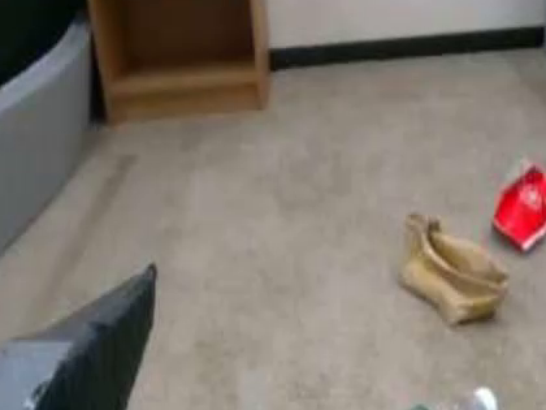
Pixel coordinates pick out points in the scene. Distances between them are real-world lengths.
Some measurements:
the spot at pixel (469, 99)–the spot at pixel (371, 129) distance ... 0.29 meters.
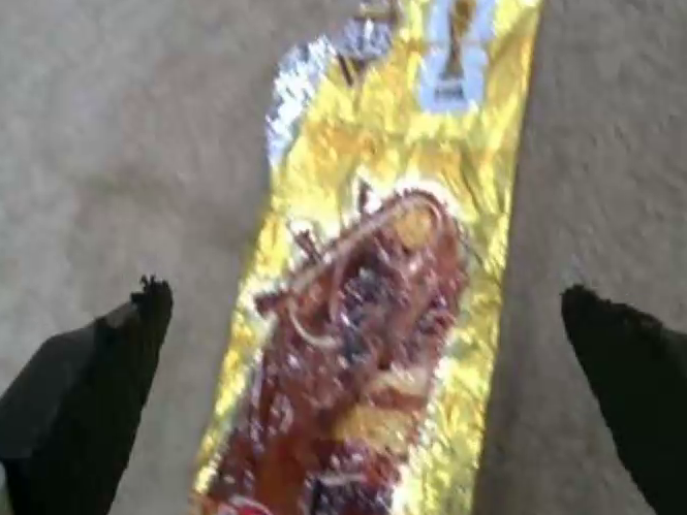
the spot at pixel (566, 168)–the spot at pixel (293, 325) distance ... 0.09 meters.
